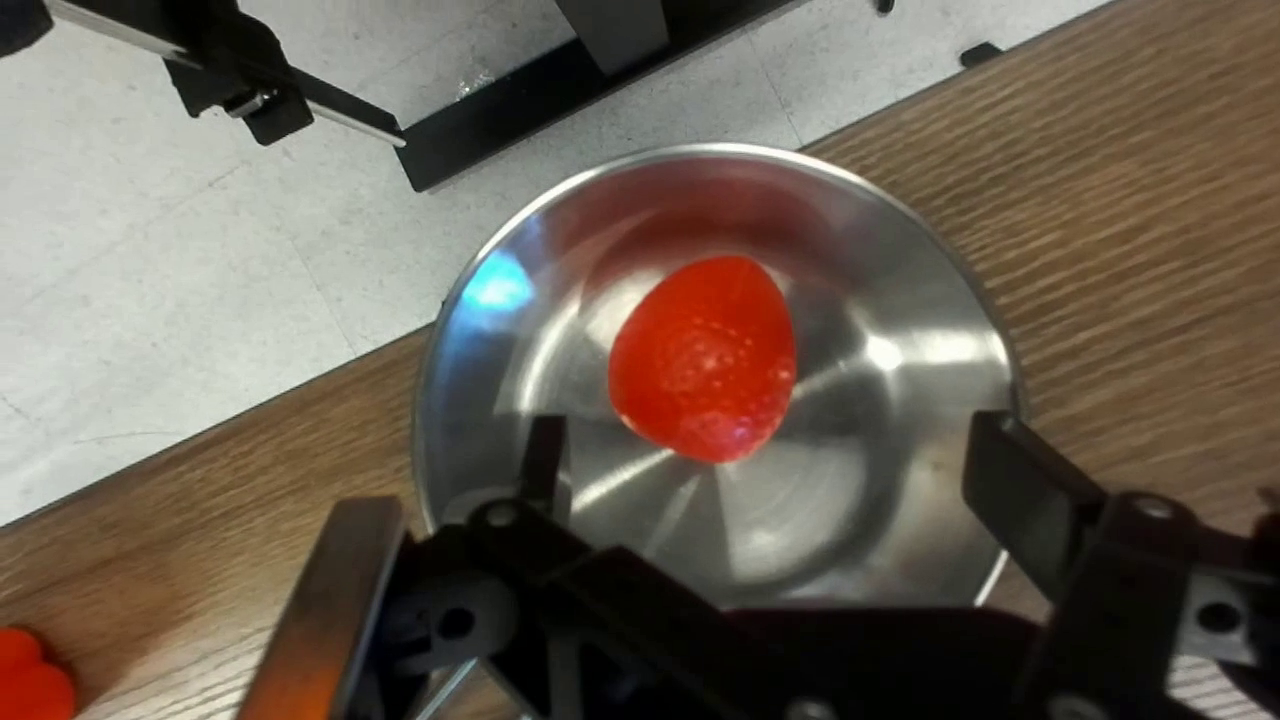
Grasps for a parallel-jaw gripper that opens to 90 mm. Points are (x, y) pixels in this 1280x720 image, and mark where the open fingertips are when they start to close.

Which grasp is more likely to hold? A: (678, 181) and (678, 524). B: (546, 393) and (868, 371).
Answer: B

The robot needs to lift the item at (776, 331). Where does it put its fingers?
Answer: [[621, 281], [793, 451]]

